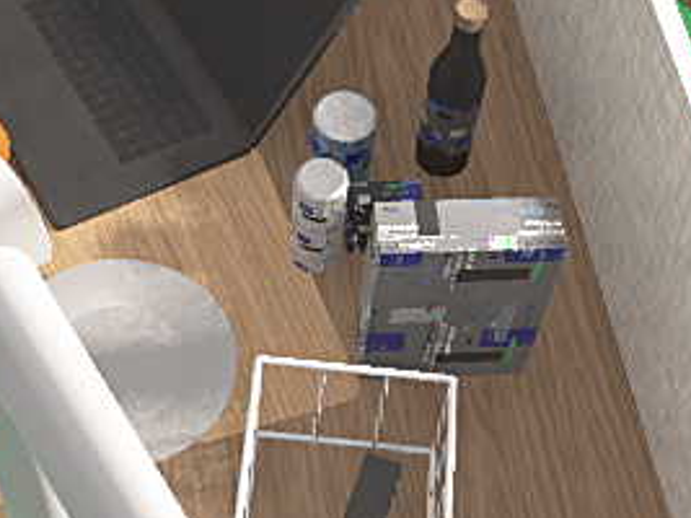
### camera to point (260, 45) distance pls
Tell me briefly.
In this image, the depth of point (260, 45) is roughly 5 ft.

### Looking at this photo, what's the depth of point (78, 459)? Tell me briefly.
The distance from the camera to point (78, 459) is 2 ft.

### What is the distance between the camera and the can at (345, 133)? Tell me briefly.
The camera sees the can at (345, 133) at a depth of 5 ft.

